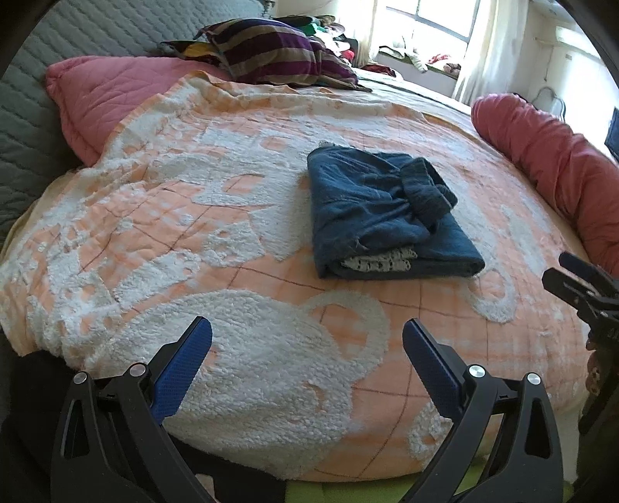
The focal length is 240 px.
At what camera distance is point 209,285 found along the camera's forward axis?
0.604 feet

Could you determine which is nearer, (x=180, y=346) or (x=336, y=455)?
(x=180, y=346)

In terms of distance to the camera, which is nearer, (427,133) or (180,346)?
(180,346)

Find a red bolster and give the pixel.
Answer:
[553, 163]

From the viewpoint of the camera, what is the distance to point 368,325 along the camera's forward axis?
0.574 ft

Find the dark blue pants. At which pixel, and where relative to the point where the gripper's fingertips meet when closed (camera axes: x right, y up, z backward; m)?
[382, 216], offset (0.062, 0.066, -0.054)

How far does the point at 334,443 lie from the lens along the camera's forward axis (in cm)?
12.1

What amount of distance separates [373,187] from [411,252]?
93mm

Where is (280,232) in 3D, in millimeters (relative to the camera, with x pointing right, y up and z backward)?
(-26, 22, -233)

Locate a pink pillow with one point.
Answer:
(112, 92)

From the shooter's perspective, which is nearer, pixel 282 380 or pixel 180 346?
pixel 180 346

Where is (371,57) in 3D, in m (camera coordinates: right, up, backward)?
(0.696, 2.130, -1.832)

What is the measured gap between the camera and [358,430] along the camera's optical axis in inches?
4.96

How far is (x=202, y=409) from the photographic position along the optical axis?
0.123m

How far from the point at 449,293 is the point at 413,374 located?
0.095 meters

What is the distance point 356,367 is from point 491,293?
0.182 m

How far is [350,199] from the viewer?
204mm

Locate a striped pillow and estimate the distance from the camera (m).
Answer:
(279, 53), 0.500 m

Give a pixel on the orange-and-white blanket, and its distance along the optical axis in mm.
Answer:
(193, 231), 222 mm

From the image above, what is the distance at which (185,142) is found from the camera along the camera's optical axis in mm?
349

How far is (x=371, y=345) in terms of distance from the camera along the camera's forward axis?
0.164 m

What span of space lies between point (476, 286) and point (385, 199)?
141 mm
